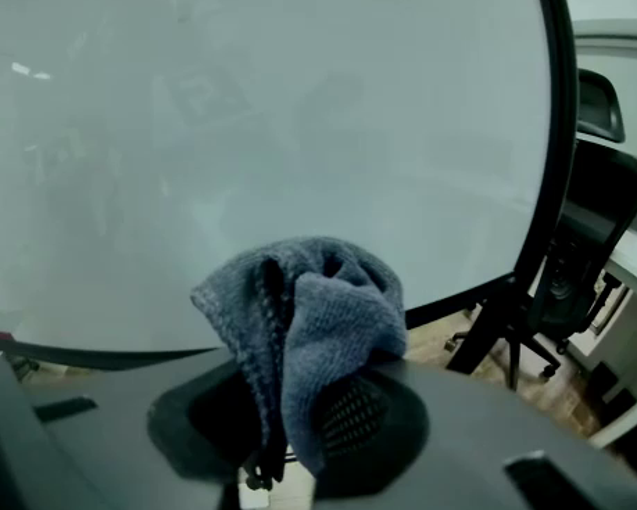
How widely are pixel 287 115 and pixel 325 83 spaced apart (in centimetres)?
5.9

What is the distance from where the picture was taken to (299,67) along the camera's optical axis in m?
0.16

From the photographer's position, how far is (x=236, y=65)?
0.479 ft

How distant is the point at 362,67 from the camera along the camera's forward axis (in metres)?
0.18

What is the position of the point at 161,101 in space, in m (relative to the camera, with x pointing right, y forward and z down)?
(-0.142, 0.132, -0.142)

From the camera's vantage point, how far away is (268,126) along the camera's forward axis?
6.30 inches

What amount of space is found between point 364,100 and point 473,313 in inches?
60.94

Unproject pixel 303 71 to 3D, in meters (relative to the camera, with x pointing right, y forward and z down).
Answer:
(-0.010, 0.166, -0.184)

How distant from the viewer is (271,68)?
0.513 ft

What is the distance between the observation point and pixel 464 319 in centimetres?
121.1

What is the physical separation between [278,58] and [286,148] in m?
0.10

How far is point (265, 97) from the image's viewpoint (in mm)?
159

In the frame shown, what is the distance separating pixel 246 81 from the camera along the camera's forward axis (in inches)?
5.99

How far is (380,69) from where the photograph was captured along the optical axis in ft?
0.62

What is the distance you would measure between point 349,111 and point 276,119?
73mm

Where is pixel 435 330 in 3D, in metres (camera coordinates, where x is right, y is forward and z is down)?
(0.696, 1.164, 0.452)
